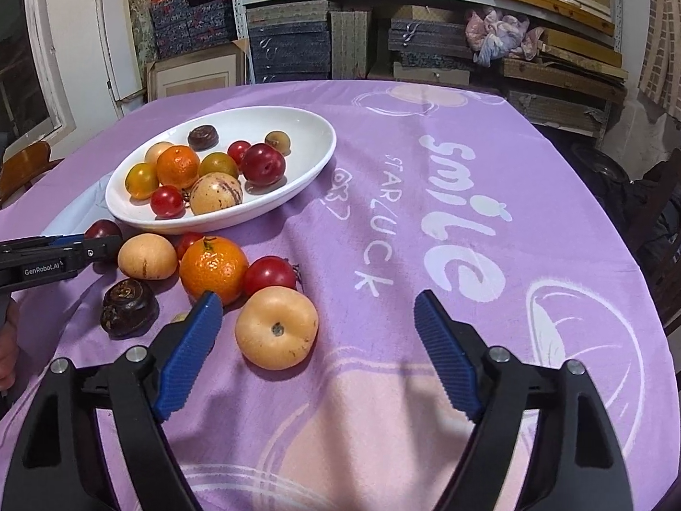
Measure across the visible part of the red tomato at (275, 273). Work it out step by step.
Real size ≈ 3.3 cm
Edges: (243, 279), (296, 270)
Size in pixels = √((296 - 243)² + (279 - 270)²) = 54 px
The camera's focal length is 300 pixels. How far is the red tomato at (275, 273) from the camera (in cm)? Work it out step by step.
Depth = focal length · real size / size in pixels = 300 · 3.3 / 54 = 18.3 cm
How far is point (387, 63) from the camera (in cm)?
126.7
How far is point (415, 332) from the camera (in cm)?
15.9
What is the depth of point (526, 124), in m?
0.408
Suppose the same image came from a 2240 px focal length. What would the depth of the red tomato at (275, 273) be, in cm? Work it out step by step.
Depth = focal length · real size / size in pixels = 2240 · 3.3 / 54 = 136.9 cm
